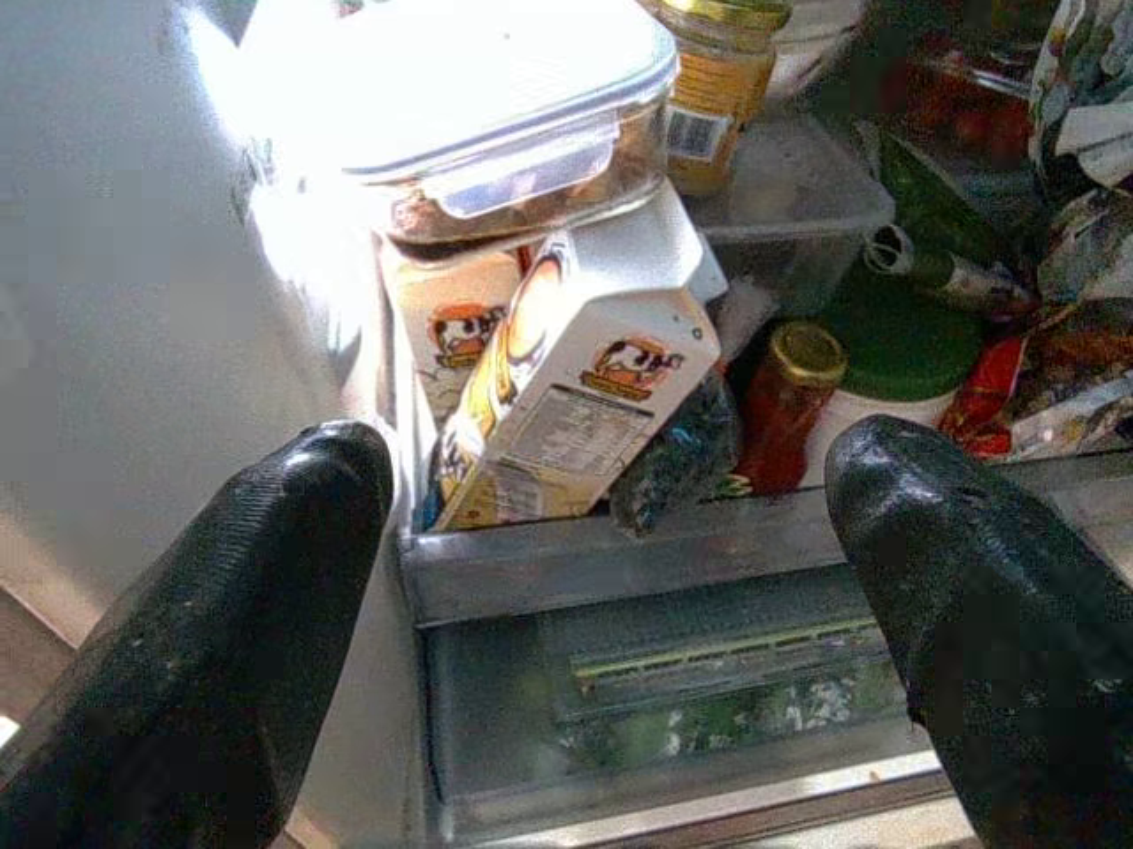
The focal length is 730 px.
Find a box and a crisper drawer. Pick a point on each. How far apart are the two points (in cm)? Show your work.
Box: pixel (604, 344), depth ≈ 29.1 cm
Crisper drawer: pixel (514, 570), depth ≈ 40.0 cm
Offset in the image plane ≈ 12.1 cm
Depth offset = 40.0 - 29.1 = 10.9 cm
Distance = √(offset in the image plane² + depth offset²) = √(12.1² + 10.9²) = 16.3 cm
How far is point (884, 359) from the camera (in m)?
0.365
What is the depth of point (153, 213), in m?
0.149
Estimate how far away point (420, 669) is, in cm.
42.7
